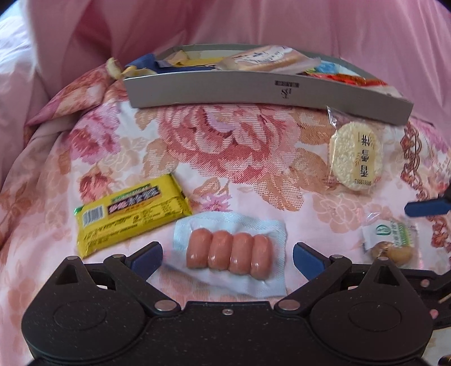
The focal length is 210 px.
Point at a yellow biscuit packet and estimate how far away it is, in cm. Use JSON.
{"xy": [119, 216], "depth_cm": 16.3}
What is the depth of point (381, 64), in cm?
33.5
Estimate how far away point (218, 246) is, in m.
0.146
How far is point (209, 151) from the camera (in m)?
0.212
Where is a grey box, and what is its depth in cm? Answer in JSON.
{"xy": [212, 85], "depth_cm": 18.6}
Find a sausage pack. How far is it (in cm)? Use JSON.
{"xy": [235, 252], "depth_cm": 14.5}
